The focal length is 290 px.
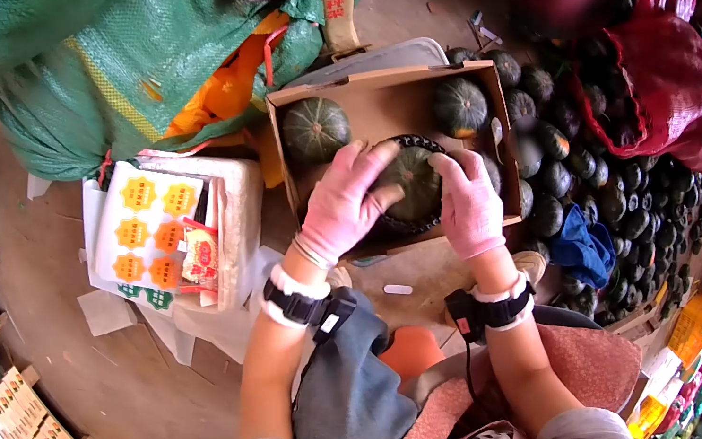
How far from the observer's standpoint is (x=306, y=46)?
0.38m

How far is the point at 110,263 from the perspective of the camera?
13.07 inches

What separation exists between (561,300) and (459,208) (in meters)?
0.63

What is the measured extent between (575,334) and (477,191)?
0.855 feet

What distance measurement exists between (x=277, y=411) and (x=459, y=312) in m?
0.24

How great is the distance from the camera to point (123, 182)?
29.8 centimetres

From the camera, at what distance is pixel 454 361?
0.38 meters

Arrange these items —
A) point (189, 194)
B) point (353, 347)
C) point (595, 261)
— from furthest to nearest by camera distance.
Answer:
point (595, 261), point (189, 194), point (353, 347)

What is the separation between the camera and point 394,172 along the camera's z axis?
34.0 centimetres

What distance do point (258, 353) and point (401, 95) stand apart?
417 millimetres

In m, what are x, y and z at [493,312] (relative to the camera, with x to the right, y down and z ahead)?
(0.167, 0.109, 0.299)

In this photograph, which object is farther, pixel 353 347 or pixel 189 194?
pixel 189 194

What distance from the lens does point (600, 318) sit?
0.64m

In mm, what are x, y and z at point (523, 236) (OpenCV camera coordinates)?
(390, 37, 570)

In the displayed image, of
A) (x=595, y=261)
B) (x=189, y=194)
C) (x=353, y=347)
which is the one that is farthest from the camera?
(x=595, y=261)

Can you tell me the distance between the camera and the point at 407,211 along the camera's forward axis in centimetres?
34.6

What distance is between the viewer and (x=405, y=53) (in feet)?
1.38

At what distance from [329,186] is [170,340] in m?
0.61

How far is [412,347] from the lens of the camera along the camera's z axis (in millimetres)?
589

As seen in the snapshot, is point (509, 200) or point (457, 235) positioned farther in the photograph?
point (509, 200)

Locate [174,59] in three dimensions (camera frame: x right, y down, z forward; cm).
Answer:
(-18.3, -16.8, 22.6)

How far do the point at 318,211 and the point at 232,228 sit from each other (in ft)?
0.52
